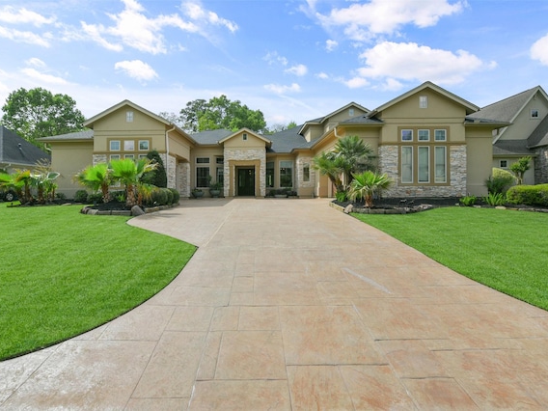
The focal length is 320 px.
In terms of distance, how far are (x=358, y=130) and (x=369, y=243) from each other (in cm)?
1101

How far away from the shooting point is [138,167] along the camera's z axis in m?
12.4

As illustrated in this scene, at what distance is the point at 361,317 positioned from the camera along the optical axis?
11.7 feet

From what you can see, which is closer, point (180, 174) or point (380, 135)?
point (380, 135)

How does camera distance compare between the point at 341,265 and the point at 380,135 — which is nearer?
the point at 341,265

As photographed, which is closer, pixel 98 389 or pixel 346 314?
pixel 98 389

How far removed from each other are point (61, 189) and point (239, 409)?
73.5ft

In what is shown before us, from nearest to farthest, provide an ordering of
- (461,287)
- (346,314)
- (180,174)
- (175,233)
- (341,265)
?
(346,314)
(461,287)
(341,265)
(175,233)
(180,174)

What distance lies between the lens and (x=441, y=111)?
16871 millimetres

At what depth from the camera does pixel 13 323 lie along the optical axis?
10.3 ft

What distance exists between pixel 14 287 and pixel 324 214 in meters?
9.62

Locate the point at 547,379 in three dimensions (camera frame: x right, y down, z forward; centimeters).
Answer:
(209, 133, 250)

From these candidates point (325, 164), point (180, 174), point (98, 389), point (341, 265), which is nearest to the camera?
point (98, 389)

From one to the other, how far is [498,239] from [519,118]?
22.0m

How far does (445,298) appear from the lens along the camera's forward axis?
13.6 feet

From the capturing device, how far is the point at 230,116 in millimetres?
47150

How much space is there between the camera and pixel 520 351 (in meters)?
2.91

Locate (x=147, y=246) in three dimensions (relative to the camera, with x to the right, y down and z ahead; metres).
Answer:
(-2.64, 0.85, 6.51)

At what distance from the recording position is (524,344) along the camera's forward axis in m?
3.03

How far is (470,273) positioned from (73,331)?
5.47 metres

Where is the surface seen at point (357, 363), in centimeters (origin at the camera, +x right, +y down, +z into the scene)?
(69, 132, 268)

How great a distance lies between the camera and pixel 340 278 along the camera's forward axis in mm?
4904

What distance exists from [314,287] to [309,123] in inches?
846
